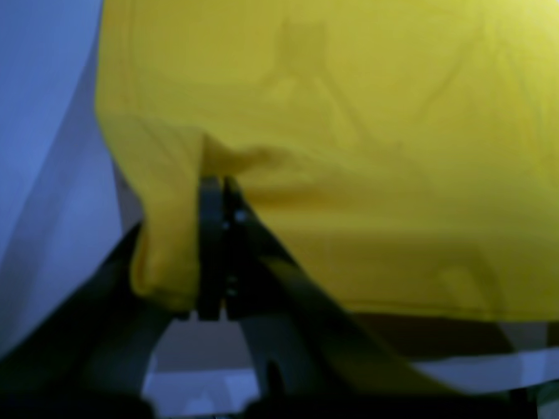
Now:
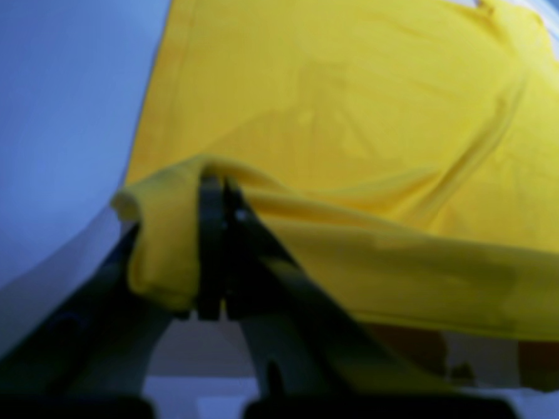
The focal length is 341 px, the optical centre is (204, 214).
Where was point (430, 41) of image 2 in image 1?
out of view
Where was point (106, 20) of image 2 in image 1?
out of view
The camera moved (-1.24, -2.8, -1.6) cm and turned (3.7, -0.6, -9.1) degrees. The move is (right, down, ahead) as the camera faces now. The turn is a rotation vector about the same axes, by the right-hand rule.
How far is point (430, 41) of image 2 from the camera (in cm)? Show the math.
In image 1: out of view, so can't triangulate
Estimated depth ~ 38.2 cm
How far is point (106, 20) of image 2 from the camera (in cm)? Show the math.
In image 1: out of view, so can't triangulate
Estimated depth ~ 27.7 cm
